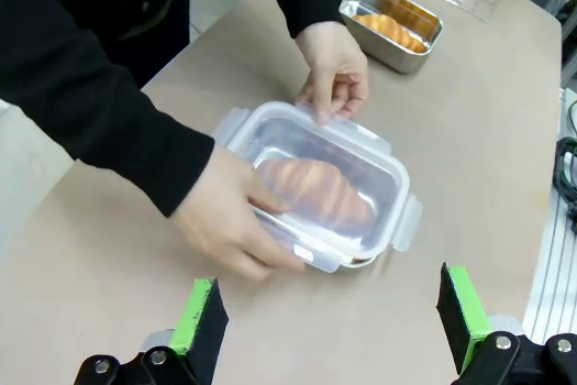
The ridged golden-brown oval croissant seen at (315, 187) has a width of 6.7 centimeters.
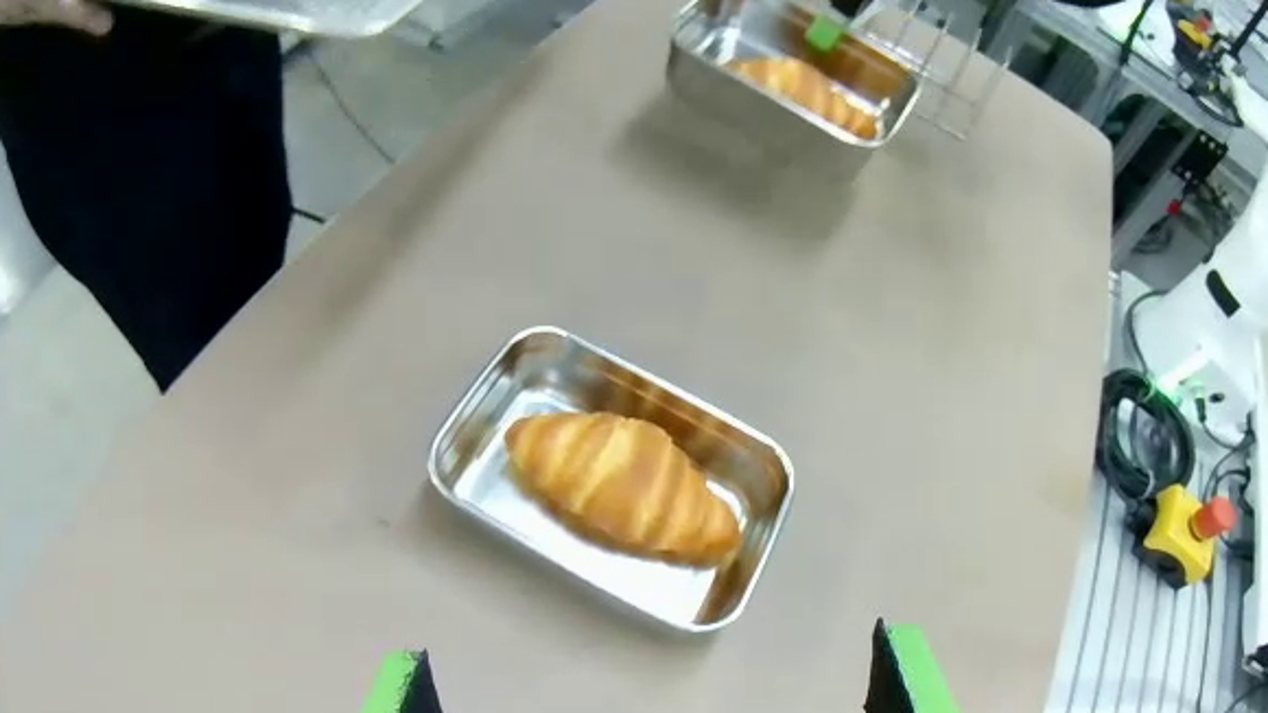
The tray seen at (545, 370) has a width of 12.2 centimeters.
